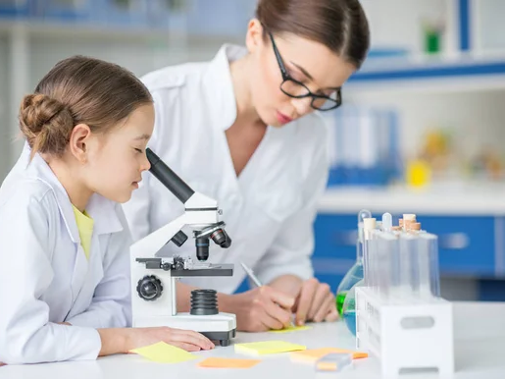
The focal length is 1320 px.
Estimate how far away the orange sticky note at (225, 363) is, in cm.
203.6
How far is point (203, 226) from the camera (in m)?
2.215
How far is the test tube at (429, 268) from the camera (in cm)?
195.8
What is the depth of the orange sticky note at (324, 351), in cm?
206.0
